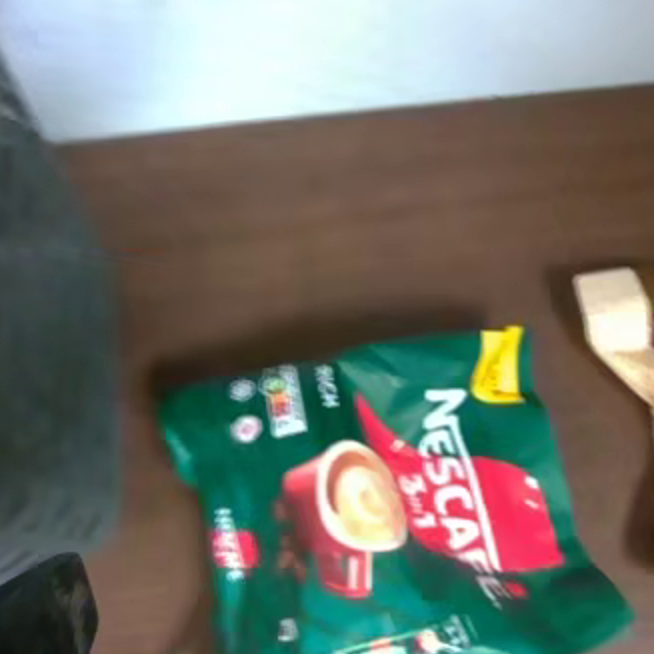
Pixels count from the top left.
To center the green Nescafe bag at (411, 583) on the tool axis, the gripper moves 4 mm left and 159 mm down.
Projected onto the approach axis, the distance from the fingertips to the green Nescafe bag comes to 164 mm.
